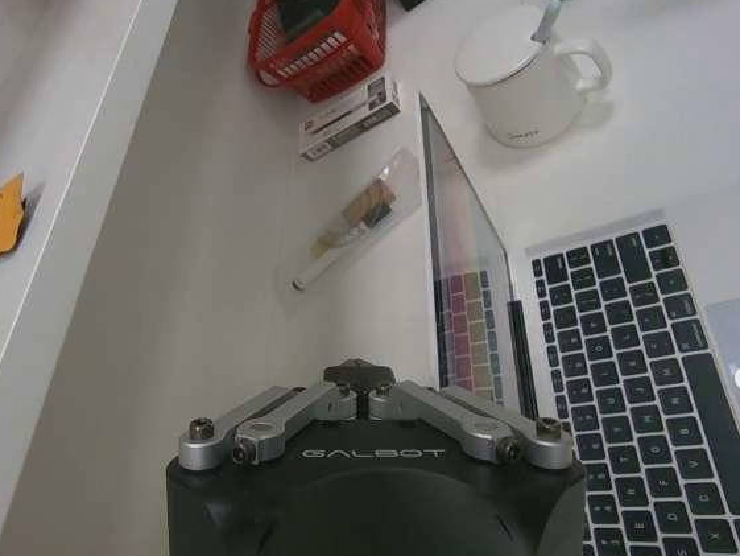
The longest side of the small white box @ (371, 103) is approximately 151 mm.
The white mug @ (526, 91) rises 95 mm from the table.
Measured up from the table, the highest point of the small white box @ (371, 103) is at 22 mm.
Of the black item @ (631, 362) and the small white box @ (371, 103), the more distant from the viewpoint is the small white box.
